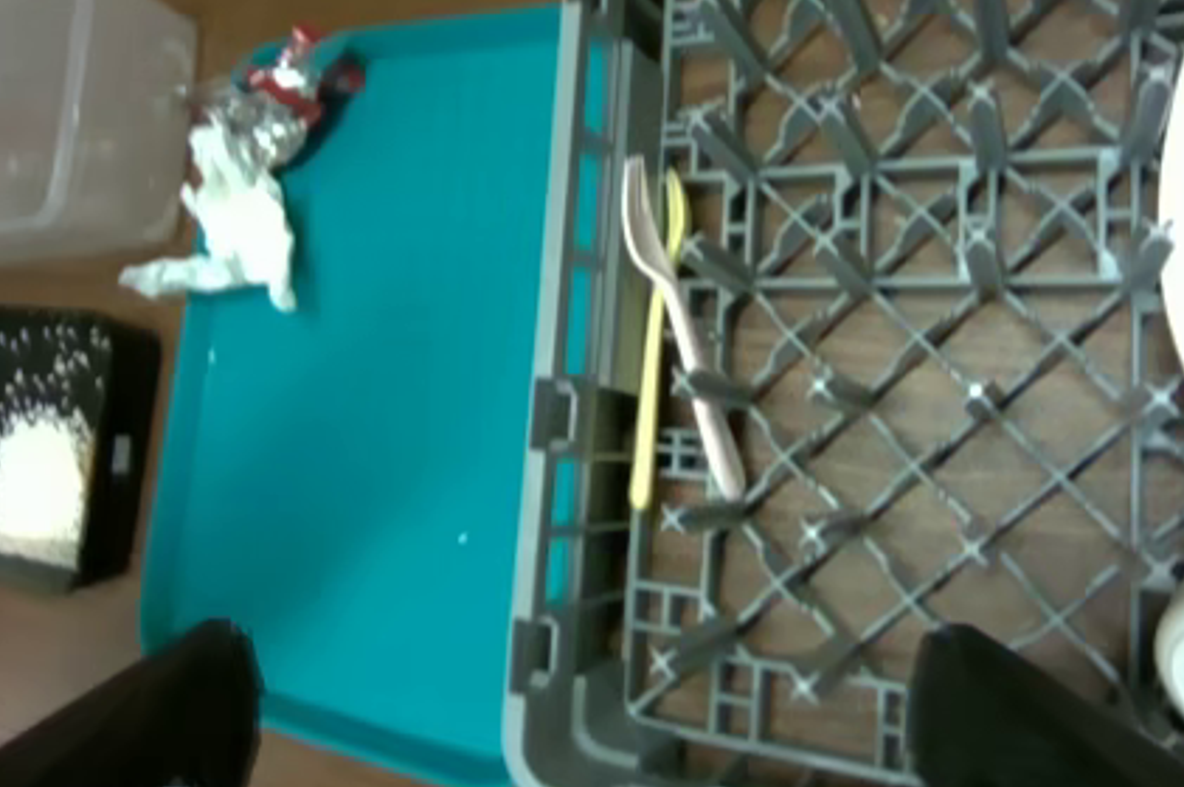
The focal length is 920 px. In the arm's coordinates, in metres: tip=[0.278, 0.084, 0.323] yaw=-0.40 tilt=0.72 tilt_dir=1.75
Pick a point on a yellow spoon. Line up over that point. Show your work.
Yellow spoon: at (676, 184)
Where the gripper would land: (915, 527)
Gap right in the image ≈ -0.098 m
Gap up in the image ≈ 0.158 m
Image right, in the arm's axes = (cos(yaw), sin(yaw)) = (cos(-0.40), sin(-0.40)) = (0.921, -0.389)
Image up, in the arm's axes = (-sin(yaw), cos(yaw)) = (0.389, 0.921)
Move = gap right × image right + gap up × image up = -0.098 × (0.921, -0.389) + 0.158 × (0.389, 0.921) = (-0.029, 0.184) m
Goal = tip + move = (0.278, 0.084) + (-0.029, 0.184) = (0.249, 0.268) m
Length of the move = √((-0.029)² + 0.184²) = 0.186 m
Already lined up (within 0.02 m)? 0.186 ≥ 0.02, so no
